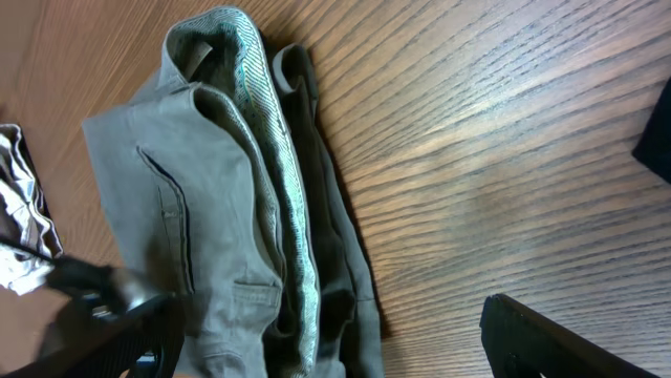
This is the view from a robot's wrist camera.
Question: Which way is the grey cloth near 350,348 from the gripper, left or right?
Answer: right

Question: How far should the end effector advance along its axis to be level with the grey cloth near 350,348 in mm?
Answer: 99

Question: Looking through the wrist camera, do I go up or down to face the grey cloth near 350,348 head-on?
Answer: down

